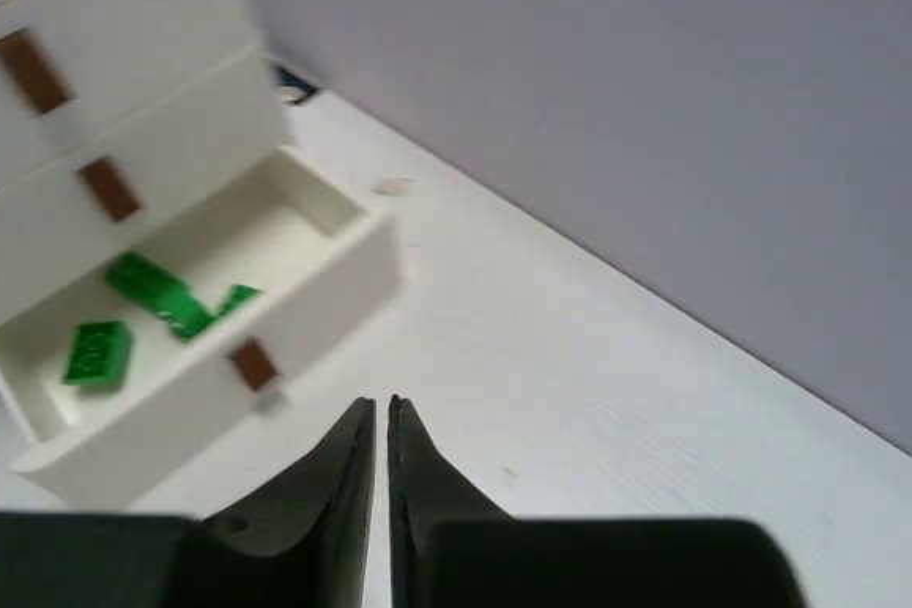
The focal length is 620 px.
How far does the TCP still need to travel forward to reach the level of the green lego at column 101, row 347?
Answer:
17 cm
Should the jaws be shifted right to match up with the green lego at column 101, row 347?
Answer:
no
